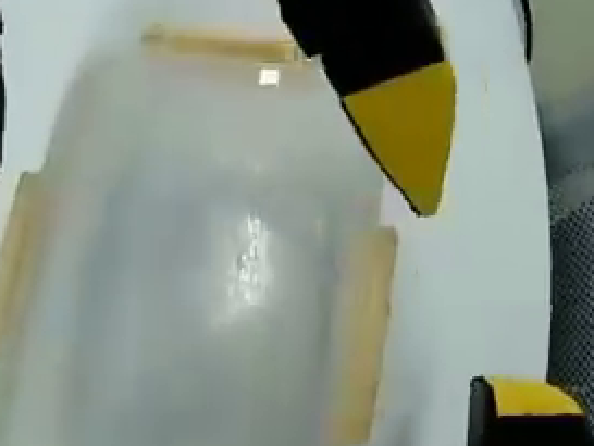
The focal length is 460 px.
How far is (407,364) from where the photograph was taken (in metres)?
0.197

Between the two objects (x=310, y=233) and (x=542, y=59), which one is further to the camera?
(x=542, y=59)

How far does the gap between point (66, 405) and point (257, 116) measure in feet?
0.543

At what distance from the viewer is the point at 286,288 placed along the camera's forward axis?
7.93 inches

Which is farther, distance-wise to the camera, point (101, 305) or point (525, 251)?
point (525, 251)

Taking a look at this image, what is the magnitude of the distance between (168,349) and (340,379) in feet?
0.247

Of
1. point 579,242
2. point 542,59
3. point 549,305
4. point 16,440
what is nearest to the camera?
point 16,440

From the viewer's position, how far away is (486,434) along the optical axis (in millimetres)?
89

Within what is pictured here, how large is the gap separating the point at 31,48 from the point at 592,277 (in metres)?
0.351

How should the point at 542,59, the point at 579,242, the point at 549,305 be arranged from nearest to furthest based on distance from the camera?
the point at 549,305 < the point at 579,242 < the point at 542,59

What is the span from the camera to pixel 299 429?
0.186 metres

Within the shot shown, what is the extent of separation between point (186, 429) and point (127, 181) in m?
0.117

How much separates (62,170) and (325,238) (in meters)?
0.131

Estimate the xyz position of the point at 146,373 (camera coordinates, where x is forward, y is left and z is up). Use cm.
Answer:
(18.6, 6.3, -6.7)

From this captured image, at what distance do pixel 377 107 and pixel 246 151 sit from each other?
0.444ft

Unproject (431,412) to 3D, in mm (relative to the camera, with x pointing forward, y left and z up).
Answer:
(193, -63, -87)

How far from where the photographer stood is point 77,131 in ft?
0.692

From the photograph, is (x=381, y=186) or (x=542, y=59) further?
(x=542, y=59)

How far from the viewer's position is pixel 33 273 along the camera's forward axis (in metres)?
0.191

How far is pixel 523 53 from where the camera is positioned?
0.825ft

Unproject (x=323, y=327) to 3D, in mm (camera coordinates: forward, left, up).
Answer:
(199, -12, -46)

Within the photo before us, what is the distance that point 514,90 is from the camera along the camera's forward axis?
0.242m

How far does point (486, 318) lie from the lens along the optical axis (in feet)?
0.675
